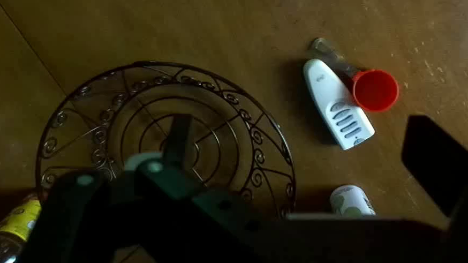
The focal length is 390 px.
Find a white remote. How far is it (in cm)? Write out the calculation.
Location: (344, 117)
Opposite edges: (310, 60), (360, 143)
Span in the image = √((360 − 310)² + (143 − 60)²) = 97 px
True span ≈ 13.2 cm
Depth = focal length × true span ÷ span in the image = 390 × 13.2 ÷ 97 = 53.1 cm
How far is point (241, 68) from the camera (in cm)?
52.4
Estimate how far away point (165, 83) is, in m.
0.52
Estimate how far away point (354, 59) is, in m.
0.51
